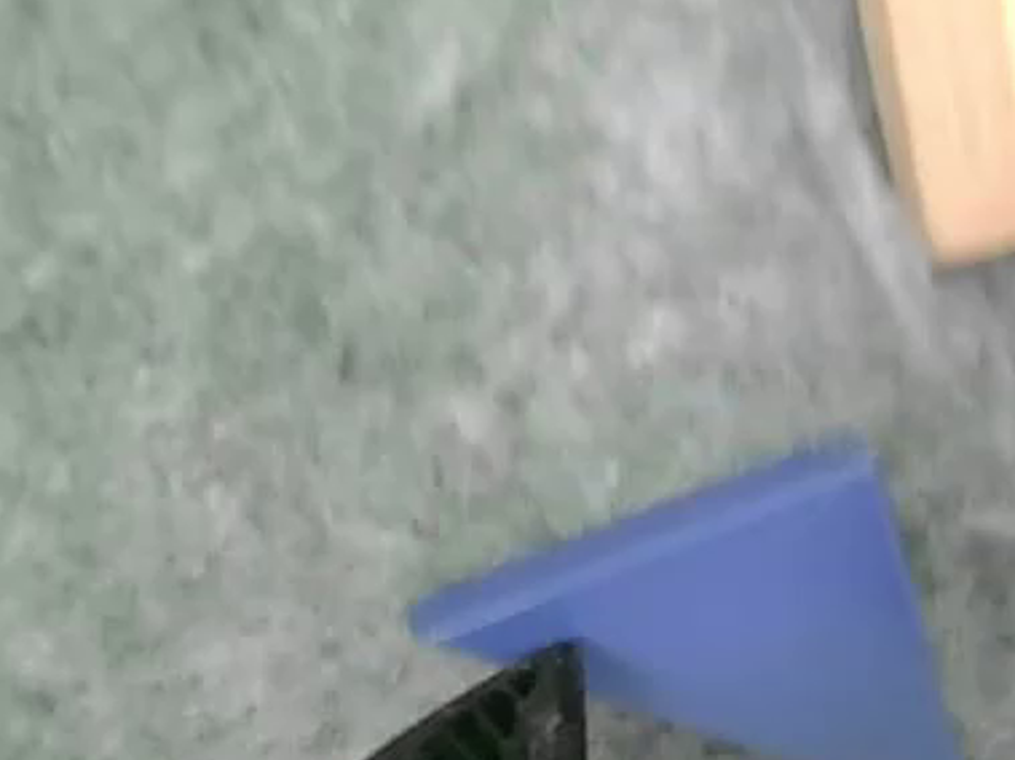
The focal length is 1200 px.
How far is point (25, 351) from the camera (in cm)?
11.1
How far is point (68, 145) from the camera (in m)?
0.104
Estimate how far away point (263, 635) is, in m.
0.126
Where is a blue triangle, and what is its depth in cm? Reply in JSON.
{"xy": [745, 611], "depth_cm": 12.3}
